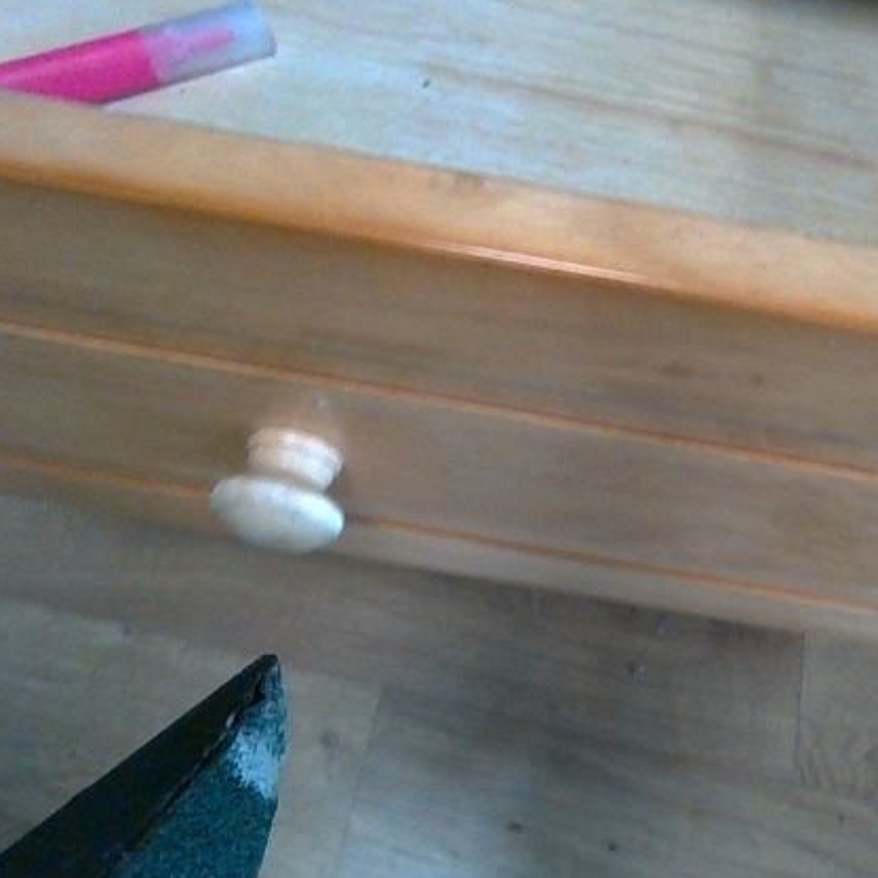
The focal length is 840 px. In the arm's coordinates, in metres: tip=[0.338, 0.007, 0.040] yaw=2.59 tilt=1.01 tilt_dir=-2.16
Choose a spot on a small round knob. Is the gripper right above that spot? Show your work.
Small round knob: pixel (278, 500)
Where the gripper would land: (512, 874)
Gap right in the picture ≈ -0.055 m
Gap up in the picture ≈ 0.044 m
Picture right, in the arm's axes = (cos(yaw), sin(yaw)) = (cos(2.59), sin(2.59)) = (-0.852, 0.524)
Picture up, in the arm's axes = (-sin(yaw), cos(yaw)) = (-0.524, -0.852)
Move = gap right × picture right + gap up × picture up = -0.055 × (-0.852, 0.524) + 0.044 × (-0.524, -0.852) = (0.024, -0.066) m
Target = tip + move = (0.338, 0.007) + (0.024, -0.066) = (0.362, -0.059) m
Distance to move = √(0.024² + (-0.066)²) = 0.070 m
Lined up (within 0.02 m)? 0.070 ≥ 0.02, so no
